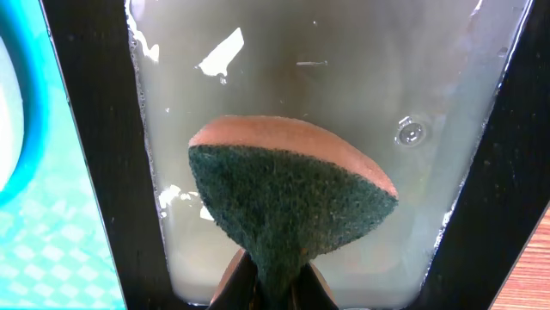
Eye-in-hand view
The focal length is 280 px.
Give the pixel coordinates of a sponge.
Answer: x=292, y=207
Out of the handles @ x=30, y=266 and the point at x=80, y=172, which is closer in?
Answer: Handles not visible
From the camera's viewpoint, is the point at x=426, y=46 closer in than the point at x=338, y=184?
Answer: No
